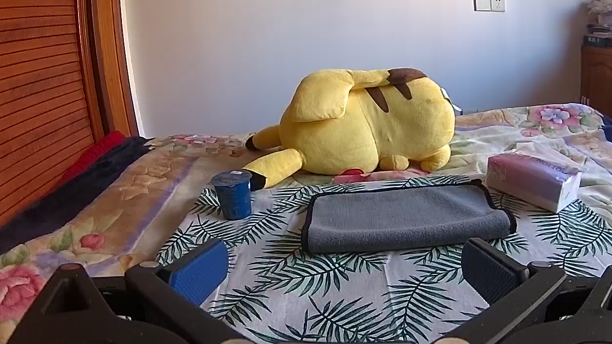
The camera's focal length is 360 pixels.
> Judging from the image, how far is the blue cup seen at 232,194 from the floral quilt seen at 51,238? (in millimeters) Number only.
337
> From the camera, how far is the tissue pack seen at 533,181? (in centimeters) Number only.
54.3
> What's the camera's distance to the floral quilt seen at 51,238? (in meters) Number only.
0.440
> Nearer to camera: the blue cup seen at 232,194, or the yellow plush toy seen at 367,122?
blue cup
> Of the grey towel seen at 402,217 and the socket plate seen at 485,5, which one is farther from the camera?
socket plate
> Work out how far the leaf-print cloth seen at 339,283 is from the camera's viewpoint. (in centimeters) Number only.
41.2
